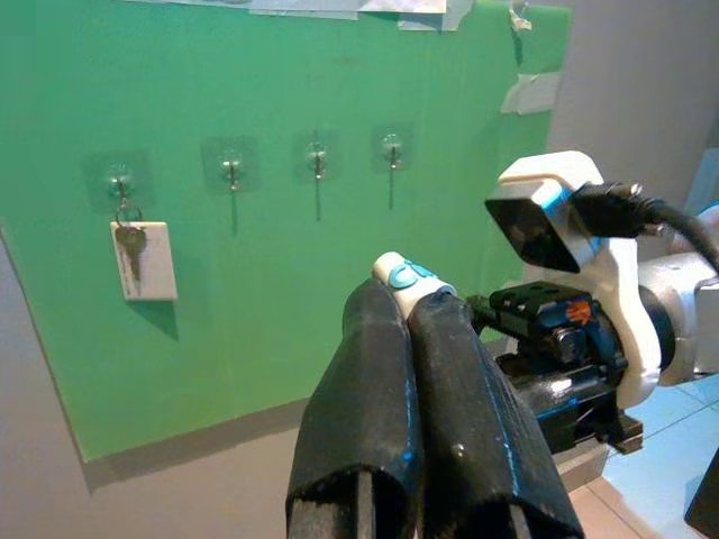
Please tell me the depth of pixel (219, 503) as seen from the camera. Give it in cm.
Its depth is about 62.8 cm.
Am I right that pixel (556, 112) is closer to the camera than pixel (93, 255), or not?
no
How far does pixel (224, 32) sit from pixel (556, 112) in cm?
About 44.4 cm, straight-line.
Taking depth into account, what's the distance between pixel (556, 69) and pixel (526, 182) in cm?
Best guess: 49.2 cm.
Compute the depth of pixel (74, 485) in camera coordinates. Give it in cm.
Estimated at 51.7 cm.
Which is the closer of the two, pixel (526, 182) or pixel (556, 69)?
The nearer one is pixel (526, 182).
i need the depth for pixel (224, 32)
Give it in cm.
Pixel (224, 32) sits about 40.4 cm away.
